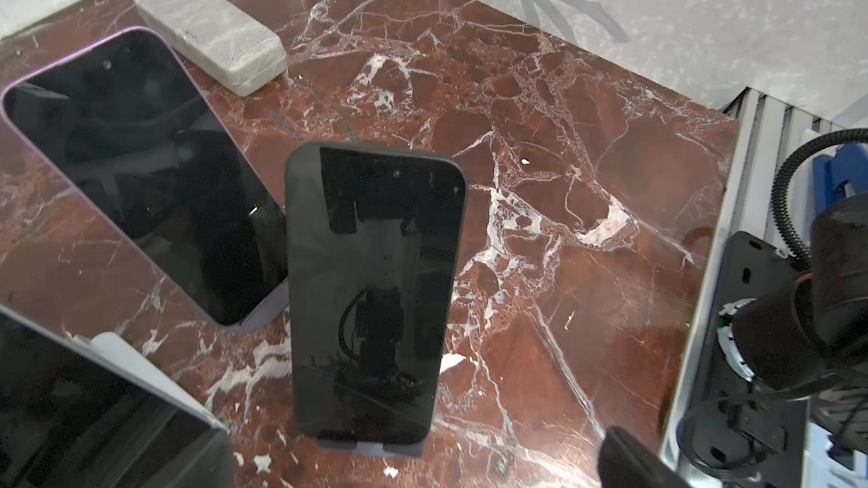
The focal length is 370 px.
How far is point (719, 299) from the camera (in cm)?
30.1
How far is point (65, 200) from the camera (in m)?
0.310
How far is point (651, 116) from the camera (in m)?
0.411
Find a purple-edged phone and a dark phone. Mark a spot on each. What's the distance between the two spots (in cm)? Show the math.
Purple-edged phone: at (115, 114), depth ≈ 17.2 cm
Dark phone: at (376, 204), depth ≈ 15.0 cm
Offset across the image ≈ 13.0 cm
Depth offset = 17.2 − 15.0 = 2.2 cm
Straight-line distance = √(offset across the image² + depth offset²) = √(13.0² + 2.2²) = 13.2 cm
